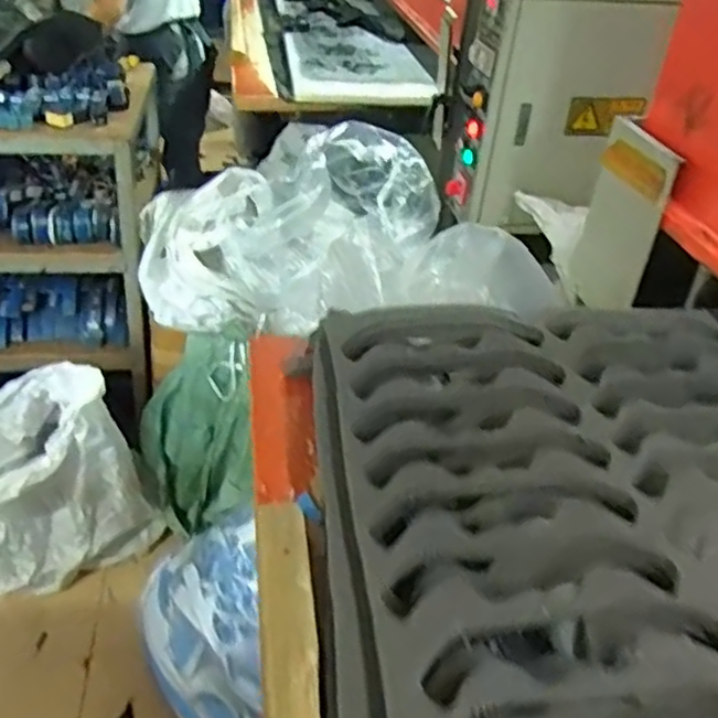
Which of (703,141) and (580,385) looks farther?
(703,141)

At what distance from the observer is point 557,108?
1.401 metres

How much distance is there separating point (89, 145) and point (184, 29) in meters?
0.994

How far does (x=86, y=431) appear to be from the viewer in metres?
1.487

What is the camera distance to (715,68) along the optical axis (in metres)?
0.881

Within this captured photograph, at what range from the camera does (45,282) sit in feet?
5.777

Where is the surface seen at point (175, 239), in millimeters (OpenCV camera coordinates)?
(-423, -276, 1626)

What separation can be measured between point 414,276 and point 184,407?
761mm

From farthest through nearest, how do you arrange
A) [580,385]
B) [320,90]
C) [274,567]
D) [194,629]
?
[320,90]
[194,629]
[580,385]
[274,567]

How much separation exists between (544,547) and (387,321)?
0.313m

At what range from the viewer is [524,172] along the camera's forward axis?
4.912 ft

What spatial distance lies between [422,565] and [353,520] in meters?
0.067

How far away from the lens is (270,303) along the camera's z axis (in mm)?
1598

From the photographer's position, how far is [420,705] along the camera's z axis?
0.504 meters

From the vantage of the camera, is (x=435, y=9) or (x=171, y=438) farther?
(x=435, y=9)

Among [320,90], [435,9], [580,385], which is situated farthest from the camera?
[435,9]

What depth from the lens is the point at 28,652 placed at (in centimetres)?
161.5

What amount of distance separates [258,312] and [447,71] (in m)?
0.717

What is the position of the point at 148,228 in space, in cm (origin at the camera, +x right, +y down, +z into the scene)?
(-51.8, -32.1, 172.7)

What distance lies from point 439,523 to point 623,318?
39.5cm

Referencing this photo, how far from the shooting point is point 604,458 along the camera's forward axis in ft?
2.206

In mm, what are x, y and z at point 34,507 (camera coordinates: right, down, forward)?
(-750, 341, 1679)

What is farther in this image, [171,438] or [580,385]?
[171,438]
